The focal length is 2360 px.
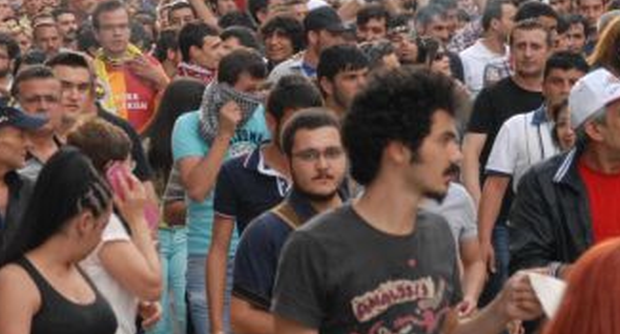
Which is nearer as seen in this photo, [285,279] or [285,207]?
[285,279]

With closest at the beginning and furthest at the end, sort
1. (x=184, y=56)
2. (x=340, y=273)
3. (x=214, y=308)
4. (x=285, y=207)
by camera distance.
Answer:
(x=340, y=273) < (x=285, y=207) < (x=214, y=308) < (x=184, y=56)

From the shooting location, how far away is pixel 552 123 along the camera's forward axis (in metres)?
10.4

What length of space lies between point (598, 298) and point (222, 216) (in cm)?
444

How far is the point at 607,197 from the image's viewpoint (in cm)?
775

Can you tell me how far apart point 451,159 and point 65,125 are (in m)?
4.54

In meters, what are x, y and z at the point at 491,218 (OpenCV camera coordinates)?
(0.78, 0.22, 10.19)

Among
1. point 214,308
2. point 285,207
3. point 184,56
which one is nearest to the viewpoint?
point 285,207

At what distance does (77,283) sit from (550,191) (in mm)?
1886

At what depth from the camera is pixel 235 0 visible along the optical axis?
962 inches

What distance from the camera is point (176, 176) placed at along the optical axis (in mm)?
10263

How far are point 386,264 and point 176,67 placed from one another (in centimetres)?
965

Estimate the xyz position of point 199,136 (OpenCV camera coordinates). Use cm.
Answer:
(-47, -13, 1009)

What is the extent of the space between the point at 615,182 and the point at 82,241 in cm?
207

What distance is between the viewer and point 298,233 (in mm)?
5848

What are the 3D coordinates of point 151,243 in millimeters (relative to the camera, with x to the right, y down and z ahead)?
(-528, 254, 7857)

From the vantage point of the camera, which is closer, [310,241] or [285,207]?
[310,241]

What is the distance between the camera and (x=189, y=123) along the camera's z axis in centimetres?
1013

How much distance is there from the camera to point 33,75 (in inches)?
393

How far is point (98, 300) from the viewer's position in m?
6.57

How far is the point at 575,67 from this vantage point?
10530mm

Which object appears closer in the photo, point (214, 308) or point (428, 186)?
point (428, 186)

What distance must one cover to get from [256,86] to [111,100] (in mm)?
3401
